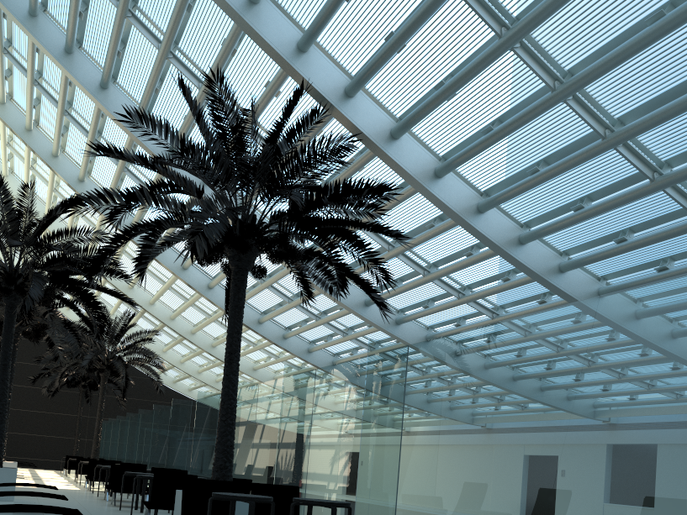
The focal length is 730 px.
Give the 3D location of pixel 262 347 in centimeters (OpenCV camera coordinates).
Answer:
(-285, 313, 2584)

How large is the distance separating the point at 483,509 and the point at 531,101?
6.36 metres

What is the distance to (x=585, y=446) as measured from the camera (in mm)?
5513

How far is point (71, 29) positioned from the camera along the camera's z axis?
16.0 m

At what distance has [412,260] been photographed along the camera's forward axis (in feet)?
51.7

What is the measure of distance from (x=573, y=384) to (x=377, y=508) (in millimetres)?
3047

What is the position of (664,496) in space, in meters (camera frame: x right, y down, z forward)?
(2.16, 1.58, 4.74)

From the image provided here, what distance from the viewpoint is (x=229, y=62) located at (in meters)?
14.1

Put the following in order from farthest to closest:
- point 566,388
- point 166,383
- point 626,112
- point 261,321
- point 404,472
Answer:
point 166,383 > point 261,321 > point 626,112 > point 404,472 > point 566,388

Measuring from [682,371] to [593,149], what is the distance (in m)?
6.07

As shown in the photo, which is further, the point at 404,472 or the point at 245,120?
the point at 245,120

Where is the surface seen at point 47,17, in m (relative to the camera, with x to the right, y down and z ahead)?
(-6.27, -4.96, 16.87)

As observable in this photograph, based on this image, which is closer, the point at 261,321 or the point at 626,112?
the point at 626,112

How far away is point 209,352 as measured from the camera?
28.8 metres

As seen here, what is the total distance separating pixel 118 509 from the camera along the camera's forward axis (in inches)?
551

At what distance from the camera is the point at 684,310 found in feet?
16.5

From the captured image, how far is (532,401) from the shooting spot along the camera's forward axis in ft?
20.4

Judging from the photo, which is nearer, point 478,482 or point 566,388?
point 566,388

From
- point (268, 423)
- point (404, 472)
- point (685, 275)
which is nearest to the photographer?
point (685, 275)

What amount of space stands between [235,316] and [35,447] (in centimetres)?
3052

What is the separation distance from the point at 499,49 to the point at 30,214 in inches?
390

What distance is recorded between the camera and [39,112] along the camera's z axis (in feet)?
71.0

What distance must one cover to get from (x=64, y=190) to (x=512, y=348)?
853 inches
